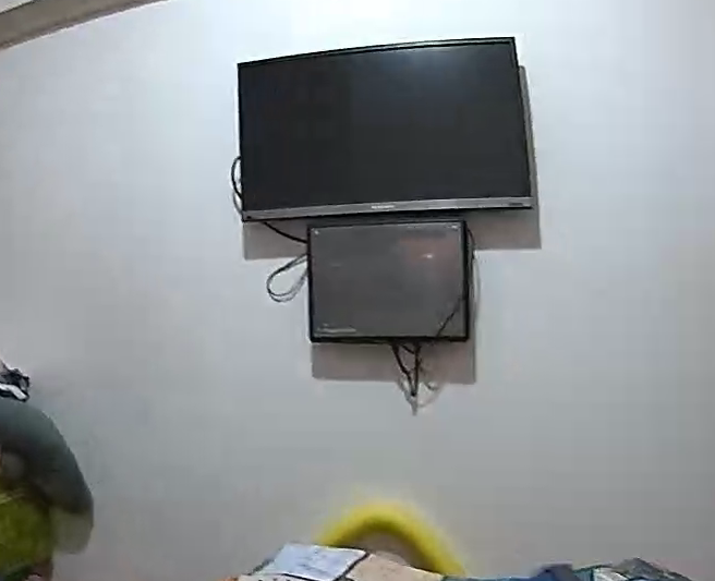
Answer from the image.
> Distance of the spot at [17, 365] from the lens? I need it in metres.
1.898
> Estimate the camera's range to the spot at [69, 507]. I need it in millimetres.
1759
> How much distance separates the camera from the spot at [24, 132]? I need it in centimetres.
195.7
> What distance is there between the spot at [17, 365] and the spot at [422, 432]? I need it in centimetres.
124.7
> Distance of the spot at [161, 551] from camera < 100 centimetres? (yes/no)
No.
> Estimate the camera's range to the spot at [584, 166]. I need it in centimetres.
162.1
